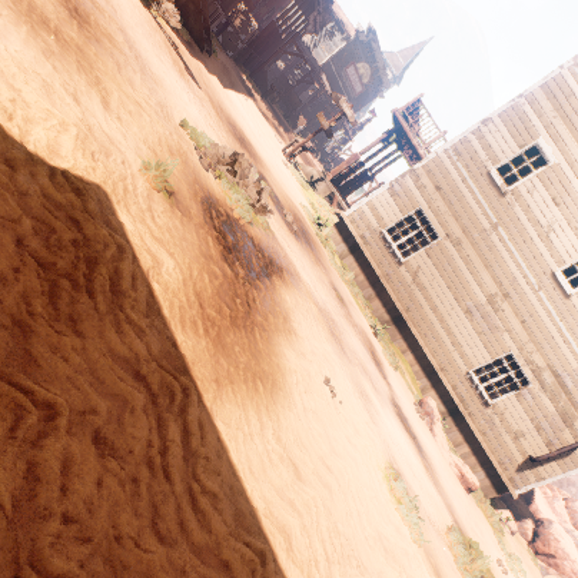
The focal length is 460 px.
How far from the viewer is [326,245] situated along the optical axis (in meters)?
16.8

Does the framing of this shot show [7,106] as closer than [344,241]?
Yes

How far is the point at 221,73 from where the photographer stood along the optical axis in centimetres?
1766

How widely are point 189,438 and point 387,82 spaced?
49672 mm

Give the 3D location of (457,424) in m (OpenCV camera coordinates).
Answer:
(6.20, 5.14, 17.52)

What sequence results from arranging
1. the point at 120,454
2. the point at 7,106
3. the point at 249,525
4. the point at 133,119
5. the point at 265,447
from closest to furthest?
the point at 120,454 < the point at 249,525 < the point at 7,106 < the point at 265,447 < the point at 133,119

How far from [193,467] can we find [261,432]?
1.28 m

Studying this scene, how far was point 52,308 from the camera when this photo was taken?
2777mm

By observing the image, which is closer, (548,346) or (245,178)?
(245,178)

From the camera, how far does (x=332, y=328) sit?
10.2 metres

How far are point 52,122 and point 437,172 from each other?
50.3ft

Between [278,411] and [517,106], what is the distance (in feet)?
51.6

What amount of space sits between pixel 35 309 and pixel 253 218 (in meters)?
6.65

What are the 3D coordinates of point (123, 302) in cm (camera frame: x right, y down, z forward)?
(-133, 11, 354)

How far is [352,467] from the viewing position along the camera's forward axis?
6103mm

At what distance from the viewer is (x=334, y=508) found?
482 centimetres

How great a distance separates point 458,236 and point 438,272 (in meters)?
1.36

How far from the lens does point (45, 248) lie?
120 inches

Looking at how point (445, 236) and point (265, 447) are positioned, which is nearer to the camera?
point (265, 447)

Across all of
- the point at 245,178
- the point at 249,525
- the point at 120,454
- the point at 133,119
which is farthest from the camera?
the point at 245,178

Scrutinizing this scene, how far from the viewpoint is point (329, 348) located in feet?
28.0

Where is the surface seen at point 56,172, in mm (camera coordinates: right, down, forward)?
(-1935, -956, 3734)

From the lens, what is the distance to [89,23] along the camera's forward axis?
7.06 meters
